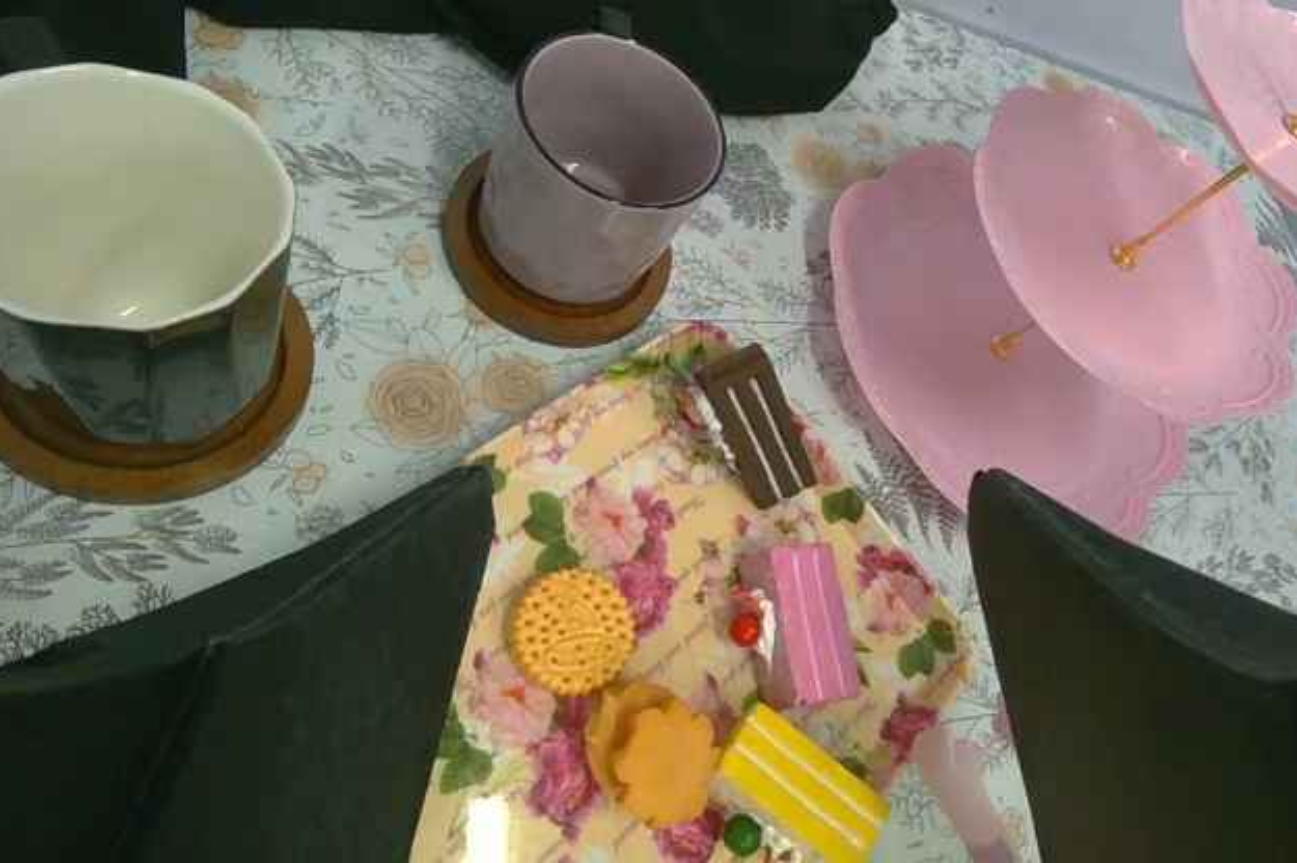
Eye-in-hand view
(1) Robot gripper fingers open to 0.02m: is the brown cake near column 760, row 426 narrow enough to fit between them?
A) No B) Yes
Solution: A
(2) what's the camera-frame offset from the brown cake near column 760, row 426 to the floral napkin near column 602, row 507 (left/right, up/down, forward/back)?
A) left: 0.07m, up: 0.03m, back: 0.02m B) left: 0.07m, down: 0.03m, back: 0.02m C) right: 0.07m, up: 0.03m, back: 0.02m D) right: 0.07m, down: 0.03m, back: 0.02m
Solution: B
